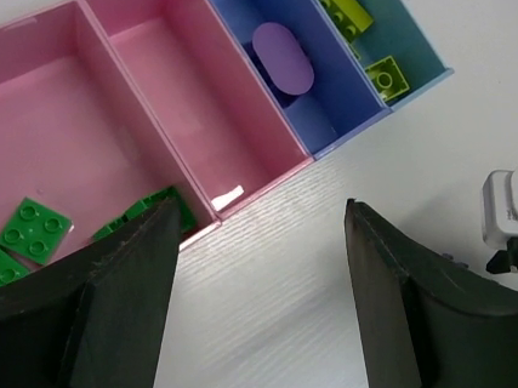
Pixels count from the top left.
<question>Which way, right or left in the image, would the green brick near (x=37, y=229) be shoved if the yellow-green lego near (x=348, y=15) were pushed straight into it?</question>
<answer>left</answer>
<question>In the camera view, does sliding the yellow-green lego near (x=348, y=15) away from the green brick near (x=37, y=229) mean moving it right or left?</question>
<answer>right</answer>
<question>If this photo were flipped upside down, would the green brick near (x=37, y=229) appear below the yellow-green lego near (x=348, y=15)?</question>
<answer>no</answer>
